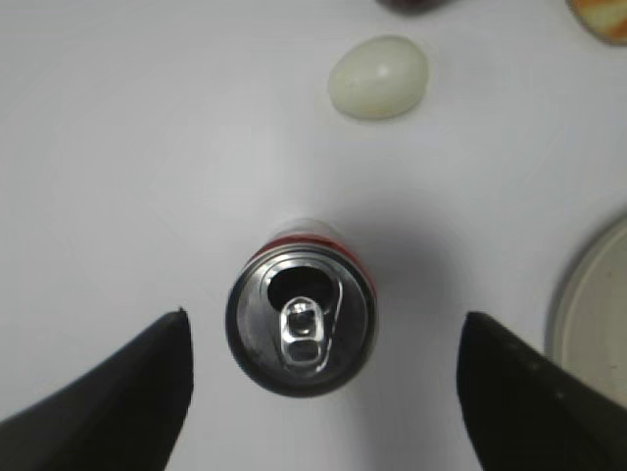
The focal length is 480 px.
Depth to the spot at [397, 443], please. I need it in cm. It's roughly 31.5cm from the lens.
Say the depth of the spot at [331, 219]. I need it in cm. It's about 31.0cm away.
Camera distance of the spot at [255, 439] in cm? Somewhere near 31.3cm.
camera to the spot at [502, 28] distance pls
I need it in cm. Maybe 30.8cm.
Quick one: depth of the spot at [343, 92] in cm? Roughly 28.2cm from the viewpoint.
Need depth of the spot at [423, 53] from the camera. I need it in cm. Maybe 27.8cm.
